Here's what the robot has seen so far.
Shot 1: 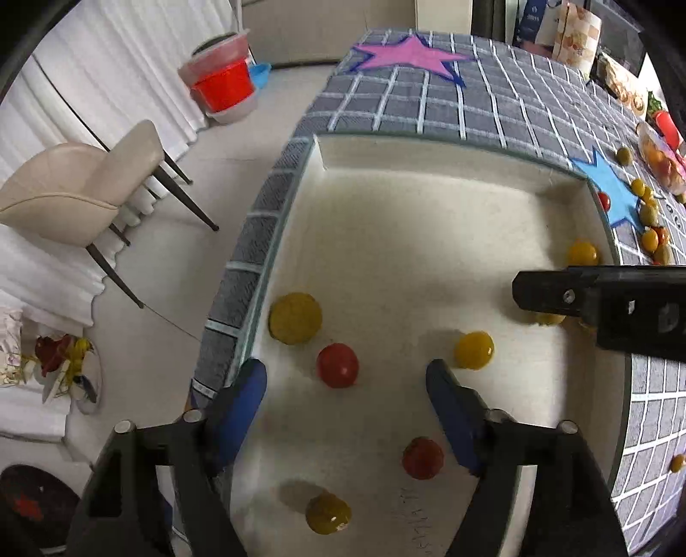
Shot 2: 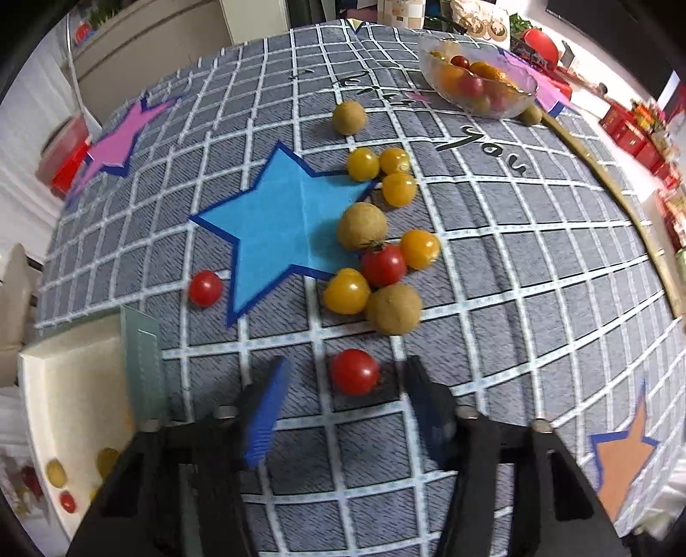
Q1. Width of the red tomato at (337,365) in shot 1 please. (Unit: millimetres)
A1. Approx. 21 mm.

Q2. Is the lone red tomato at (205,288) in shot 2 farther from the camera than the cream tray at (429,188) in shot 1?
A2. No.

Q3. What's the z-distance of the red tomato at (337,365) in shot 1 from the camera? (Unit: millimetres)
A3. Approx. 121 mm.

